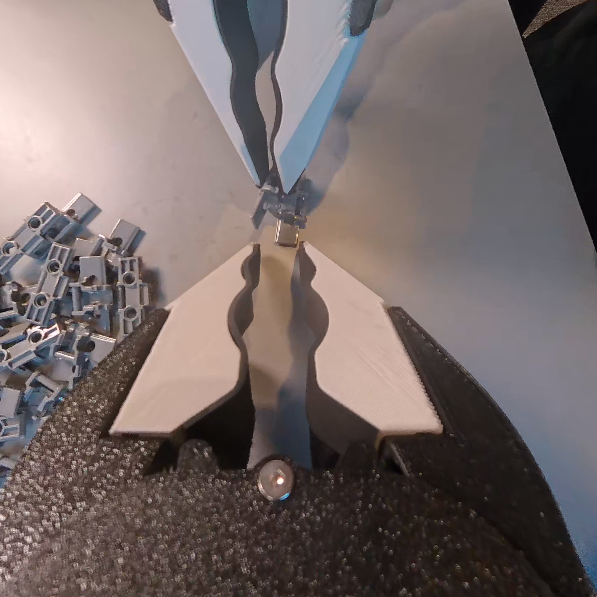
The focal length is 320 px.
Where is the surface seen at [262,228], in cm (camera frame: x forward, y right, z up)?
(15.8, -1.9, 3.7)

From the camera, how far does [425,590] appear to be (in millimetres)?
45

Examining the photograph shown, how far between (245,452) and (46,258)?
0.127 metres

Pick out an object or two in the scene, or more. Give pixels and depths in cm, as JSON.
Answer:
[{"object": "white table", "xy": [439, 188], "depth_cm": 16.4}]

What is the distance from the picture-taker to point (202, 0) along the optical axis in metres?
0.089

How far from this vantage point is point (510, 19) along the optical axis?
0.579 ft

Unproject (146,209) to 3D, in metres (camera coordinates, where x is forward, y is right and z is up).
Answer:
(0.156, -0.078, 0.047)

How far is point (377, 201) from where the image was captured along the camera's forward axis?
0.531 feet

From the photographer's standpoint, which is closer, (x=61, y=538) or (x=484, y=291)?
(x=61, y=538)

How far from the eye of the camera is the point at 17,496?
0.053 metres

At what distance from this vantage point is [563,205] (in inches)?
6.50

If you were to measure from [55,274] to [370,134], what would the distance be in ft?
0.560

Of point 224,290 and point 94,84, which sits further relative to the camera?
point 94,84

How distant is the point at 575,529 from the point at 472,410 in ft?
0.442

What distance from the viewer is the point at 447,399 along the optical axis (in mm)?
73

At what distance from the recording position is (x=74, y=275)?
146 millimetres

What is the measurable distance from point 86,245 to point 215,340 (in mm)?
112

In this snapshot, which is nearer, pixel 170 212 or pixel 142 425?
pixel 142 425
